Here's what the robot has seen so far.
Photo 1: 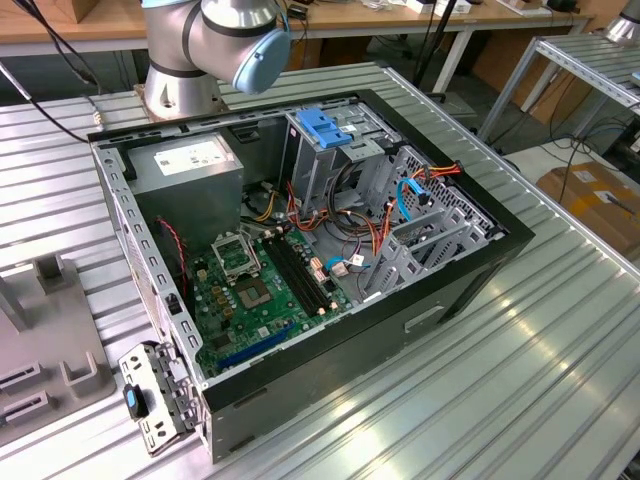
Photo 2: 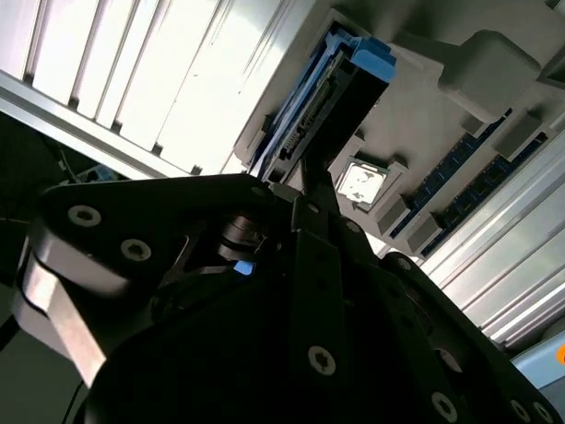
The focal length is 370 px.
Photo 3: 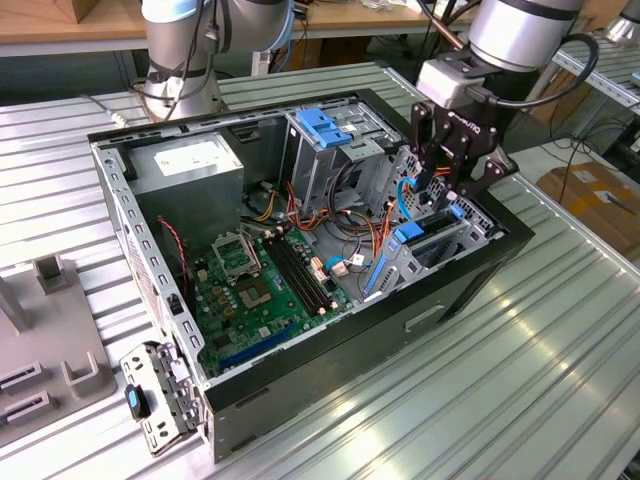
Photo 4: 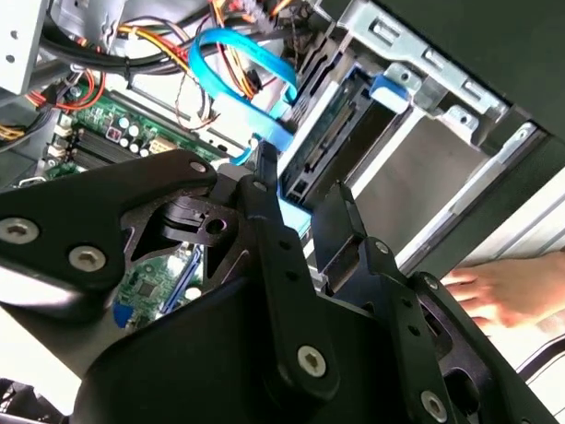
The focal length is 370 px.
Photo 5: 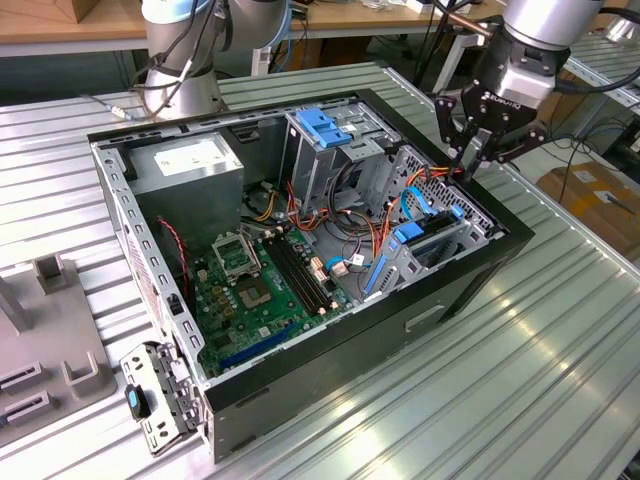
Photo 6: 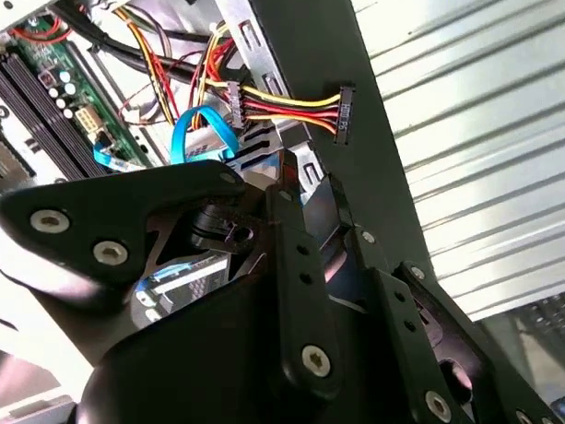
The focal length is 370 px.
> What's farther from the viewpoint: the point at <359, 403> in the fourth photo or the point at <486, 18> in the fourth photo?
point at <486, 18> in the fourth photo
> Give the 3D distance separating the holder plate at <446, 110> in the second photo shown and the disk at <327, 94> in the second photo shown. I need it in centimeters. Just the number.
18.6
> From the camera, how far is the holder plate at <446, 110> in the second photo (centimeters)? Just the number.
29.1
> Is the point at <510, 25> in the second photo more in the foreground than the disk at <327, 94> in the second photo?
nope
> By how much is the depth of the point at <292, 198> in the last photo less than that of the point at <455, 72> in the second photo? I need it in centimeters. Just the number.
2.9
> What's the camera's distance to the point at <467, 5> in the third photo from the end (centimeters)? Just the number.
12.8
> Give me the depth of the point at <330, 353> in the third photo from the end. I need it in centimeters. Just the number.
6.9
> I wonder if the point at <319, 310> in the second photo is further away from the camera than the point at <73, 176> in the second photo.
nope
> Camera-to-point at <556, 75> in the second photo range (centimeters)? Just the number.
26.5
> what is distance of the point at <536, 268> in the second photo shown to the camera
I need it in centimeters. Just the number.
36.8
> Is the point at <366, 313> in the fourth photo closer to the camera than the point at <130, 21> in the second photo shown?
yep
